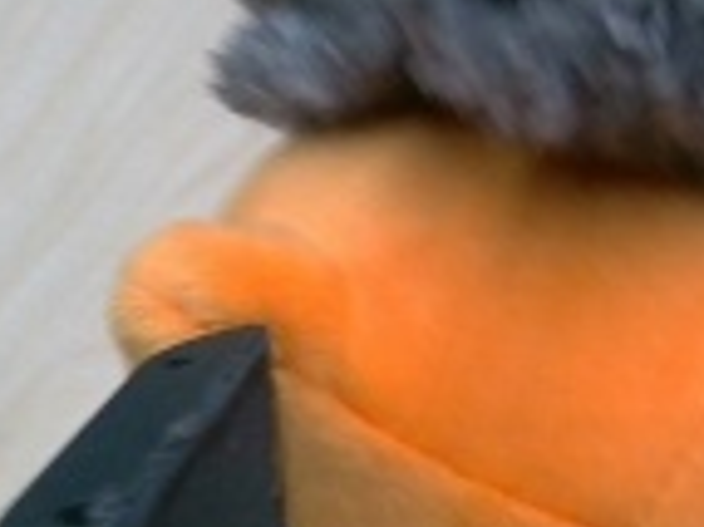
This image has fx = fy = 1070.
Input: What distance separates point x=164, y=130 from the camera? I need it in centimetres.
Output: around 32.5 centimetres
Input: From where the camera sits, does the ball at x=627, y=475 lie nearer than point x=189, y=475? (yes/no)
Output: no
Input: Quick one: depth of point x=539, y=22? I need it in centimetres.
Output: around 10.4 centimetres
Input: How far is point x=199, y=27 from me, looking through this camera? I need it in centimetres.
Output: around 36.4 centimetres
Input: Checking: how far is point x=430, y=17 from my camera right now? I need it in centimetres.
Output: around 11.2 centimetres
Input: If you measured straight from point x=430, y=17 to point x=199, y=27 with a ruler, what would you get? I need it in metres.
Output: around 0.264 metres
